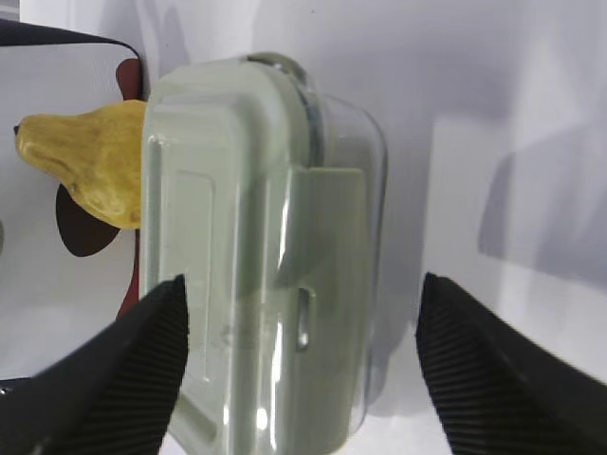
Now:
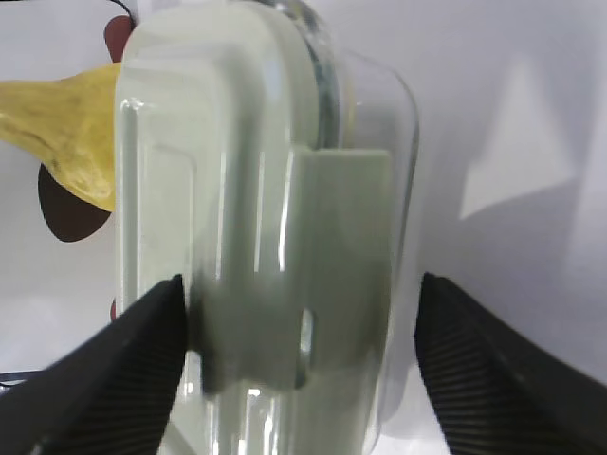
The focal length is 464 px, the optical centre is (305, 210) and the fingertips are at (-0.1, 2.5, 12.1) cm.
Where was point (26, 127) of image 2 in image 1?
[52, 155]
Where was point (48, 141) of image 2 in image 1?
[71, 167]
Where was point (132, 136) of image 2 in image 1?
[157, 164]
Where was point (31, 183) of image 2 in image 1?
[49, 204]
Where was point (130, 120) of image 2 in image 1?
[156, 152]
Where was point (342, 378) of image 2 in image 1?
[333, 345]
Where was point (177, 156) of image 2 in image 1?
[198, 179]
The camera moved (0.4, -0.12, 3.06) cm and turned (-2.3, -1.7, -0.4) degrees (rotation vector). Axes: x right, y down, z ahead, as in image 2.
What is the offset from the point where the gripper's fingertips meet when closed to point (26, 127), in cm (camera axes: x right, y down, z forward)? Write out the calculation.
Same point in image 1: (52, 155)
Lens distortion: small
With the camera's turn undone = (52, 155) rotated by (2.3, 1.7, 0.4) degrees = (69, 135)
Disparity in x = 69 - 26 = 43 px
Pixels from centre = 69 - 305 = -236 px
Depth = (focal length * move right - pixels from centre * move ahead) / disparity = (464 * 0.4 - (-236) * 3.06) / 43 = (185.6 - (-722.16)) / 43 = 907.76 / 43 = 21.1 cm
Right of the camera = (x - centre x) * depth / focal length = (26 - 305) * 21.1 / 464 = -12.7 cm
Down from the camera = (y - centre y) * depth / focal length = (127 - 210) * 21.1 / 464 = -3.8 cm
From the fingertips = (right, down, depth) - fingertips = (-12.7, -3.8, 21.1) - (-0.1, 2.5, 12.1) = (-12.6, -6.3, 9.0) cm
Would closing now pinch that exact spot? no
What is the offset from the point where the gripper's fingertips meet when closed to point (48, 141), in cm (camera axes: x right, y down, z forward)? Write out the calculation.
Same point in image 1: (71, 167)
Lens distortion: small
With the camera's turn undone = (71, 167) rotated by (2.3, 1.7, 0.4) degrees = (87, 147)
Disparity in x = 87 - 48 = 39 px
Pixels from centre = 87 - 305 = -218 px
Depth = (focal length * move right - pixels from centre * move ahead) / disparity = (464 * 0.4 - (-218) * 3.06) / 39 = (185.6 - (-667.08)) / 39 = 852.68 / 39 = 21.9 cm
Right of the camera = (x - centre x) * depth / focal length = (48 - 305) * 21.9 / 464 = -12.1 cm
Down from the camera = (y - centre y) * depth / focal length = (141 - 210) * 21.9 / 464 = -3.3 cm
From the fingertips = (right, down, depth) - fingertips = (-12.1, -3.3, 21.9) - (-0.1, 2.5, 12.1) = (-12.0, -5.8, 9.8) cm
Would closing now pinch that exact spot? no
